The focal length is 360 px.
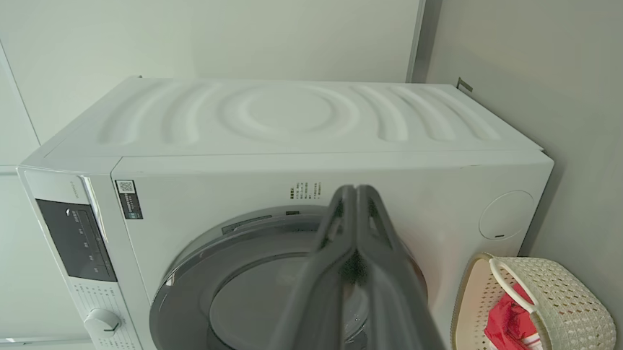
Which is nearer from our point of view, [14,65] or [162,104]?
[162,104]

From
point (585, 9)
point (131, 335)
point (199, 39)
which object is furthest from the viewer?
point (199, 39)

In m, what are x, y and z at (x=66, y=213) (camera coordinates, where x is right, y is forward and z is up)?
(-0.351, 0.528, -0.057)

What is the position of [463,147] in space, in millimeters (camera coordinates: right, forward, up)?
(248, 555, 45)

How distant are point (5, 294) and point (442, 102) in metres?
1.614

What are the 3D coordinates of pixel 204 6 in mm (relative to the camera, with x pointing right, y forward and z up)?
(-282, 982, 447)

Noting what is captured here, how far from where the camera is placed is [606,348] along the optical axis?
16.34 inches

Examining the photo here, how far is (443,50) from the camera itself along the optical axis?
39.87 inches

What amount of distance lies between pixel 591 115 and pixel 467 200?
0.703ft

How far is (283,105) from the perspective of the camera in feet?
2.365

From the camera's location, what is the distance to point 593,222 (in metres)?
0.466

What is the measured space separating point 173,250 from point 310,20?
727 mm

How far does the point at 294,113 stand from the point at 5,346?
61.77 inches

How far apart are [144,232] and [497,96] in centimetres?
72.4

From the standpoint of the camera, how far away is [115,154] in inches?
21.05

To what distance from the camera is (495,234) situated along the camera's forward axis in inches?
22.13

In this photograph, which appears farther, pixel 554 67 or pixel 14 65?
pixel 14 65

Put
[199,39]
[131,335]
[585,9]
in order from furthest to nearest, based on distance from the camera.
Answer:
1. [199,39]
2. [131,335]
3. [585,9]

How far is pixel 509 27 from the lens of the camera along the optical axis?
693mm

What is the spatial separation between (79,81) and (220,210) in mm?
814

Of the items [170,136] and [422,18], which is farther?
[422,18]

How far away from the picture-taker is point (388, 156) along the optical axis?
0.539 metres

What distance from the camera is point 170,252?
1.828 feet
